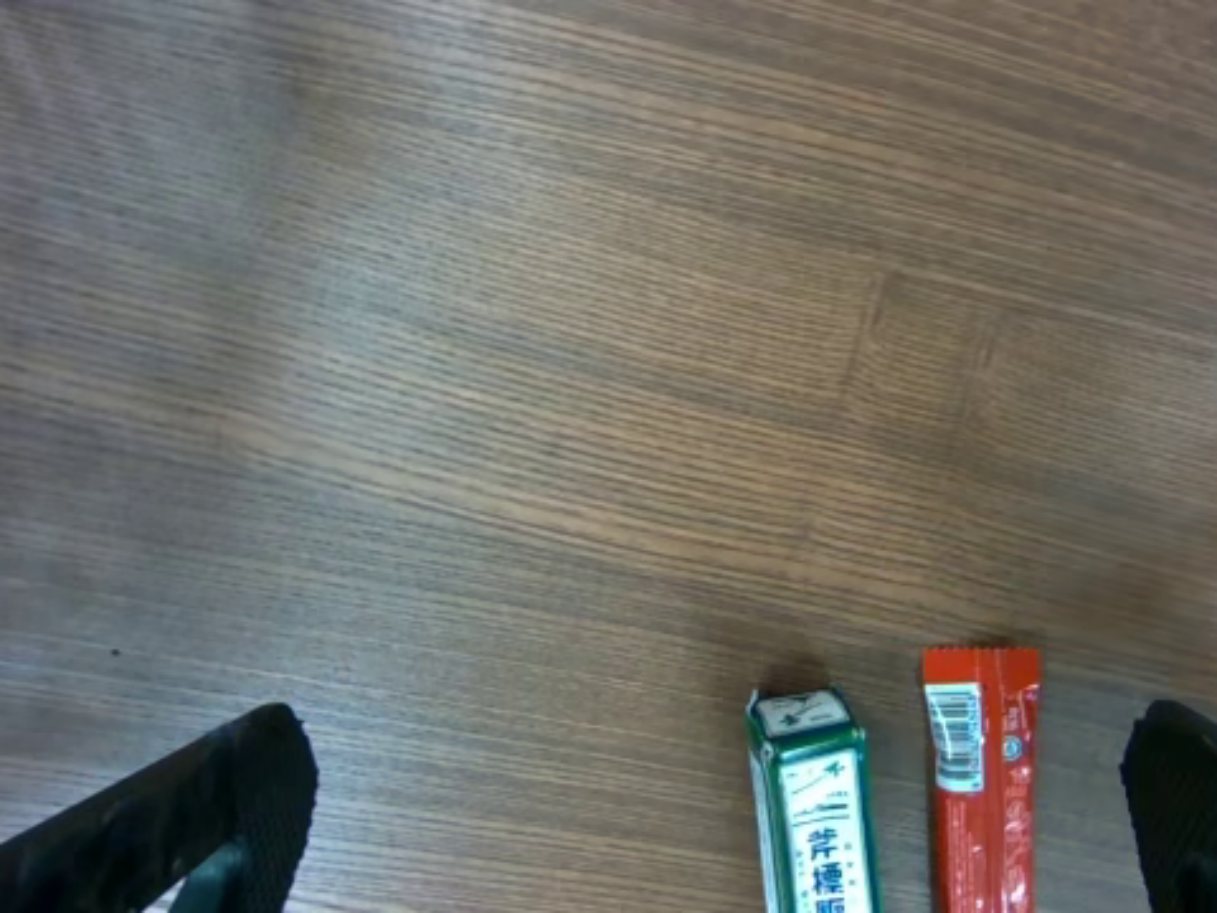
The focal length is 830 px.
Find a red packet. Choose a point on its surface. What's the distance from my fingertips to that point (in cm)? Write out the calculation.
Where the fingertips would meet: pixel (716, 750), depth ≈ 9.5 cm
Red packet: pixel (979, 675), depth ≈ 24.7 cm
Ahead = object depth − fingertip depth = 24.7 − 9.5 = 15.2 cm
Right of the fingertips ≈ 7.8 cm
Down from the fingertips ≈ 3.1 cm
Straight-line distance = √(ahead² + right² + down²) = √(15.2² + 7.8² + 3.1²) = 17.4 cm
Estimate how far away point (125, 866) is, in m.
0.067
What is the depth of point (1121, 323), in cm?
24.6
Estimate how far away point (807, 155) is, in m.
0.231
